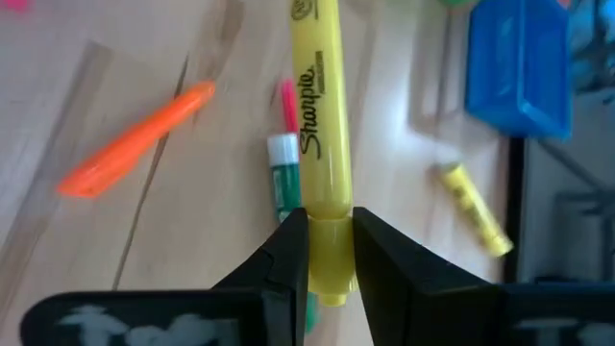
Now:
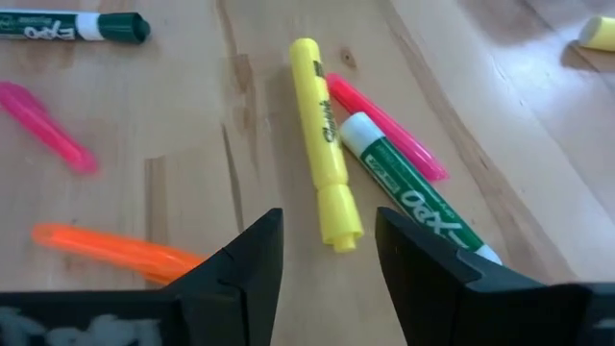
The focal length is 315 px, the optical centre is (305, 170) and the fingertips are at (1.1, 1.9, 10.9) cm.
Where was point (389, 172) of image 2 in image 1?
[283, 191]
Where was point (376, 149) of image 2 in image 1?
[285, 170]
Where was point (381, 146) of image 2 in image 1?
[291, 171]
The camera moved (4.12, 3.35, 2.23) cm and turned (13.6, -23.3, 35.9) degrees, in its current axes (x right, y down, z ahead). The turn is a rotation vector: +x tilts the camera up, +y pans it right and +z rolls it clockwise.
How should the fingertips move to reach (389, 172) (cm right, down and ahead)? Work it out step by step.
In image 1: (283, 191)
Lens distortion: small
Corrected for the turn = (283, 191) rotated by (-13.6, 23.3, -35.9) degrees = (453, 236)
Disparity in x = 453 - 389 = 64 px
Pixels from centre = 453 - 305 = 148 px
Depth = (focal length · move right - pixels from centre · move ahead) / disparity = (315 · 4.12 - 148 · 2.23) / 64 = (1297.8 - 330.04) / 64 = 967.76 / 64 = 15.1 cm
Right of the camera = (x - centre x) · depth / focal length = (389 - 305) · 15.1 / 315 = 4.0 cm
Down from the camera = (y - centre y) · depth / focal length = (172 - 170) · 15.1 / 315 = 0.1 cm
Offset = (right, down, depth) - fingertips = (4.0, 0.1, 15.1) - (1.1, 1.9, 10.9) = (2.9, -1.8, 4.2) cm
Would closing now pinch that exact spot? no
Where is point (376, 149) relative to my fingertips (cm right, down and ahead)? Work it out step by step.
In image 1: (285, 170)
Lens distortion: small
Corrected for the turn = (285, 170) rotated by (-13.6, 23.3, -35.9) degrees = (440, 215)
Disparity in y = 215 - 149 = 66 px
Pixels from centre = 215 - 170 = 45 px
Depth = (focal length · move down - pixels from centre · move ahead) / disparity = (315 · 3.35 - 45 · 2.23) / 66 = (1055.25 - 100.35) / 66 = 954.9 / 66 = 14.5 cm
Right of the camera = (x - centre x) · depth / focal length = (376 - 305) · 14.5 / 315 = 3.3 cm
Down from the camera = (y - centre y) · depth / focal length = (149 - 170) · 14.5 / 315 = -1.0 cm
Offset = (right, down, depth) - fingertips = (3.3, -1.0, 14.5) - (1.1, 1.9, 10.9) = (2.2, -2.9, 3.6) cm
Would closing now pinch that exact spot? no
